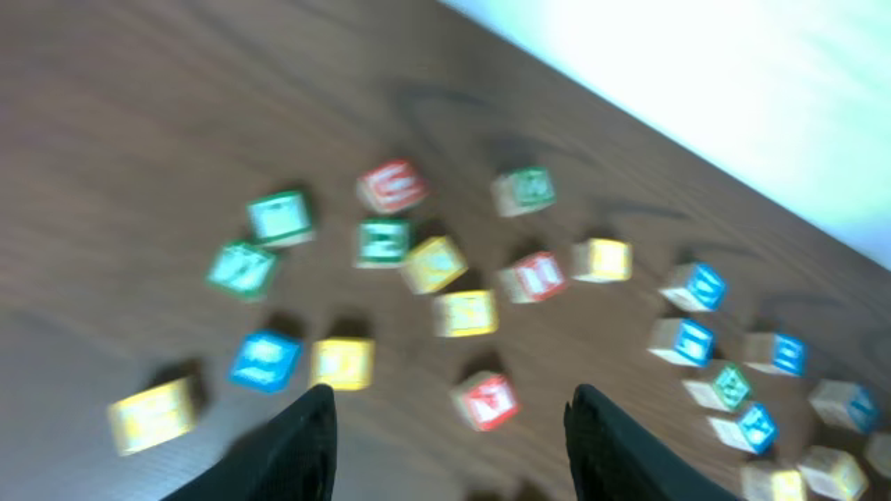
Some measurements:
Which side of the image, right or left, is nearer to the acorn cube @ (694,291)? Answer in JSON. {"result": "right"}
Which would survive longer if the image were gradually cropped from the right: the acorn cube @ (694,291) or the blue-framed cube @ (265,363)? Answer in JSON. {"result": "the blue-framed cube"}
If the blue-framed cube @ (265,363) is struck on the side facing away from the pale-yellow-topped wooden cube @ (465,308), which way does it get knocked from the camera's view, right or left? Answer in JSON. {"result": "right"}
